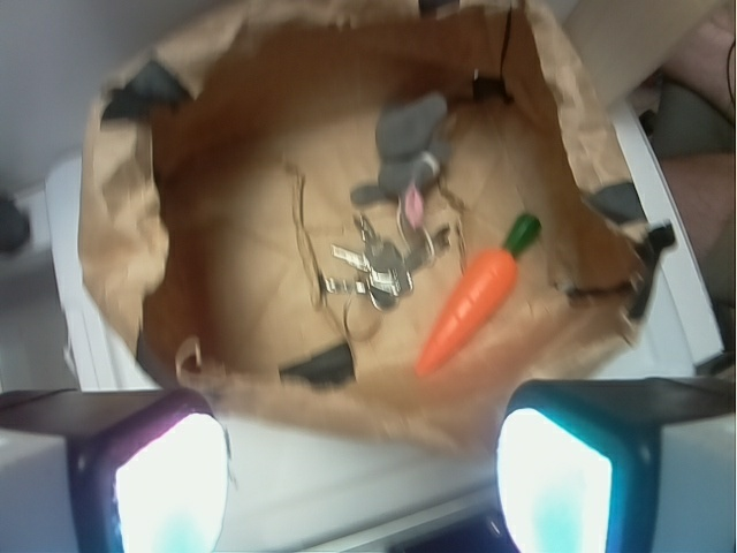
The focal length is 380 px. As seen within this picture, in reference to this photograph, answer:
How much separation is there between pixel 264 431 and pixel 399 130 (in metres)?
0.21

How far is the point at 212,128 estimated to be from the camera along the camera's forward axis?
243 mm

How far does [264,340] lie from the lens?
0.806ft

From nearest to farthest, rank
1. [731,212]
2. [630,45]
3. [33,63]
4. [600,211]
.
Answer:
[600,211], [33,63], [630,45], [731,212]

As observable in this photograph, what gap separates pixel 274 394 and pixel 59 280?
0.21 meters

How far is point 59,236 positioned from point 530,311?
322 millimetres

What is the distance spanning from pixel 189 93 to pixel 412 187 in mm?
133

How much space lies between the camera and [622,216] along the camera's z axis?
0.15 m

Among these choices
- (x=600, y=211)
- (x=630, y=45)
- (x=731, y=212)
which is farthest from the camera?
(x=731, y=212)

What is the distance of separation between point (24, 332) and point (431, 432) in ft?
0.99

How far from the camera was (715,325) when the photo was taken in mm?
261

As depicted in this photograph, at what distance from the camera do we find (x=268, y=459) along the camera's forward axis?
24.0 cm

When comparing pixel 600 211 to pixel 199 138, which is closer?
pixel 600 211

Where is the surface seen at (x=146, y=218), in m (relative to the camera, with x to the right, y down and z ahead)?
(-0.085, -0.027, 0.155)

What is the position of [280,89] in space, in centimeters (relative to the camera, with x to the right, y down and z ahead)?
(-4.5, -12.4, 24.1)

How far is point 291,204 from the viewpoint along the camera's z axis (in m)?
0.26

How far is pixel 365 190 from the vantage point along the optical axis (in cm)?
26.2

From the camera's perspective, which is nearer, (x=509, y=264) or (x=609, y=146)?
(x=609, y=146)

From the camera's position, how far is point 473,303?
0.24 meters

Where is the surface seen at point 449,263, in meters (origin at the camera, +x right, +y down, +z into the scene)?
(0.069, -0.013, 0.262)

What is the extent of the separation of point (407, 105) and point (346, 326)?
0.16 metres

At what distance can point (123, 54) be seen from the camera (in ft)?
0.68
